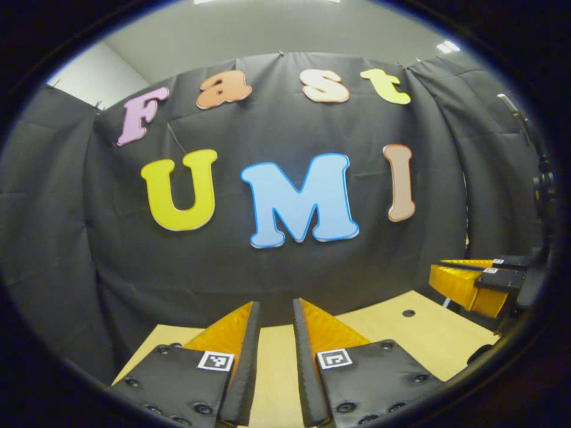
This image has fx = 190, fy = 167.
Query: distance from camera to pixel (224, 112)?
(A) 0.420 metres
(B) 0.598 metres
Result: B
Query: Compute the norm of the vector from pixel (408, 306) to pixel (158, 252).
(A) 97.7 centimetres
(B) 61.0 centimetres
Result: A
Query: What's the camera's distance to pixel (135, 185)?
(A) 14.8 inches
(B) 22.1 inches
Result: B
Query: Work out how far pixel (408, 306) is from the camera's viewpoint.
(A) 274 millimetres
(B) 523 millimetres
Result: B
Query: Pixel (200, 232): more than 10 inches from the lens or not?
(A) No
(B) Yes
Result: B
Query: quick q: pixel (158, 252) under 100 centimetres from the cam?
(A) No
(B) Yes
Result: B
